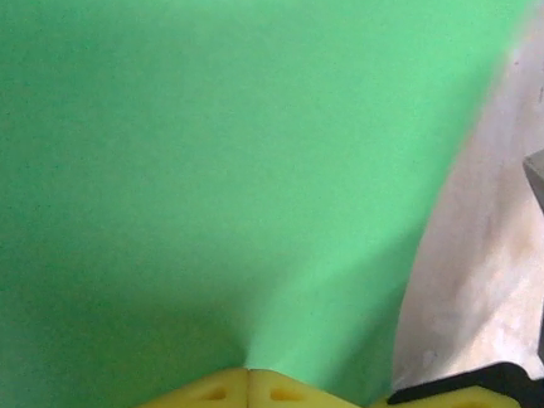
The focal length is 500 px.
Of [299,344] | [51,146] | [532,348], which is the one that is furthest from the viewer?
[532,348]

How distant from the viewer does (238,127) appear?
77 millimetres

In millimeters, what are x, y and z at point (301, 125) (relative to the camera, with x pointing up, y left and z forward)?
(14, -5, 87)

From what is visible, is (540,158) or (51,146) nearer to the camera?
(51,146)

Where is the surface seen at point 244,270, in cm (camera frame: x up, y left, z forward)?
(-1.1, 0.5, 8.4)

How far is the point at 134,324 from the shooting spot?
71 millimetres

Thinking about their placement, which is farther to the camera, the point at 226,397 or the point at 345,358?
the point at 345,358

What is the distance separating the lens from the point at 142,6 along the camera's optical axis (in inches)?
2.40

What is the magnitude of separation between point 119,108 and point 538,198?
0.100 metres

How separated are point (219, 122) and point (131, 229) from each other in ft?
0.067

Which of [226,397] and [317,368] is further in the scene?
[317,368]

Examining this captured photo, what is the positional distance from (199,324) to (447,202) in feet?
0.379

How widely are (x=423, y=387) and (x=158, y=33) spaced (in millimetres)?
128

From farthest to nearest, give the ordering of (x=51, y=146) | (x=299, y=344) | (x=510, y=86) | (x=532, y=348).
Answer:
(x=532, y=348), (x=510, y=86), (x=299, y=344), (x=51, y=146)

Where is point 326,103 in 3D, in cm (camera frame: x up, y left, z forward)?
(1.8, -1.0, 9.1)

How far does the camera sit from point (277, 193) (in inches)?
3.39

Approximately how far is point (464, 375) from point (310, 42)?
109 millimetres

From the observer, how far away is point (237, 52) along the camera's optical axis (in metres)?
0.073

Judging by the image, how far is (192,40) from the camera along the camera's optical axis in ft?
0.220

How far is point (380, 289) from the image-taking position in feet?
0.407

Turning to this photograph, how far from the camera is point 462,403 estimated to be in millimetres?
135

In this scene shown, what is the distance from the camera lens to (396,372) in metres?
0.166
